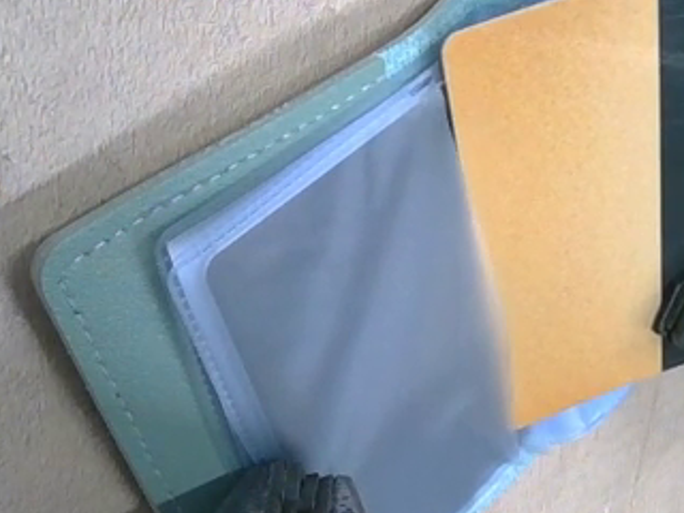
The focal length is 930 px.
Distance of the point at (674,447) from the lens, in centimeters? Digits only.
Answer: 25.4
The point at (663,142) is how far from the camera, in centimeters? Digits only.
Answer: 16.3
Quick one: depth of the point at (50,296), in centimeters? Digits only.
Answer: 11.8
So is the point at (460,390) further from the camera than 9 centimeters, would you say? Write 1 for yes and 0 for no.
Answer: 1
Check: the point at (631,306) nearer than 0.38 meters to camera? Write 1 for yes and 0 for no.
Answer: 1
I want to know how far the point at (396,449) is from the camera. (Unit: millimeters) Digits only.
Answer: 169
